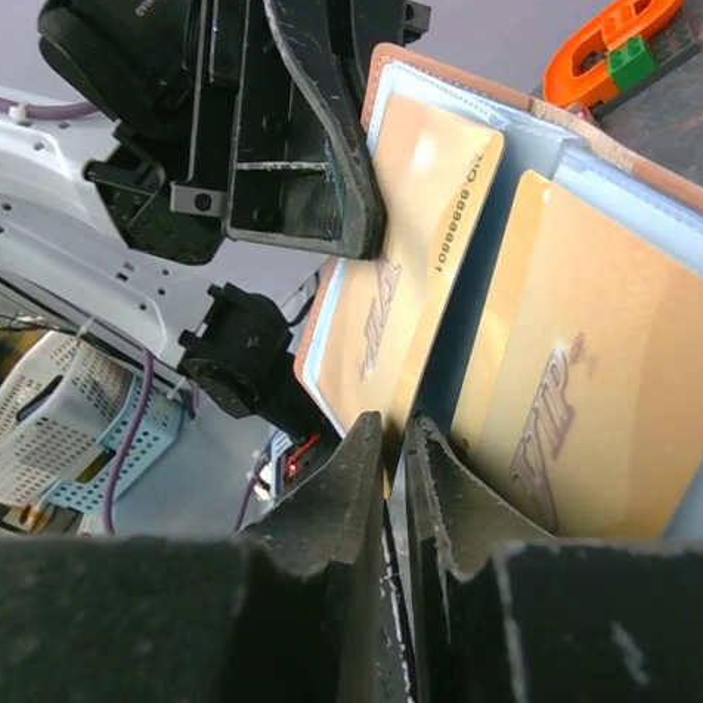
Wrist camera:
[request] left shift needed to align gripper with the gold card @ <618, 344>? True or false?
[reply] False
